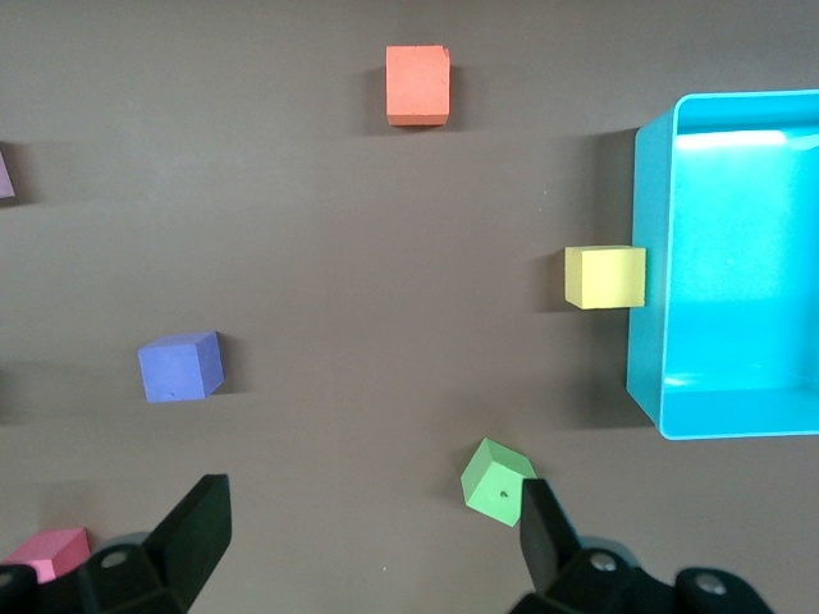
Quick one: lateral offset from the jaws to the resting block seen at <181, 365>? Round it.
23 centimeters to the left
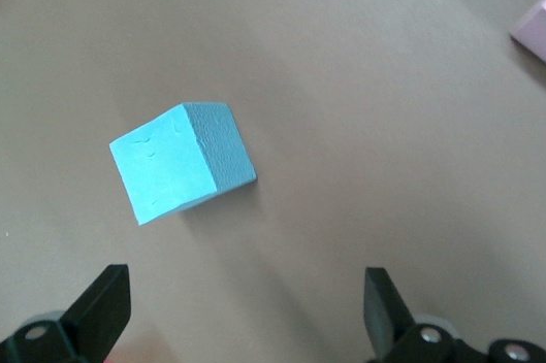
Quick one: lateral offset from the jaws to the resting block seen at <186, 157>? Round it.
4 centimeters to the left
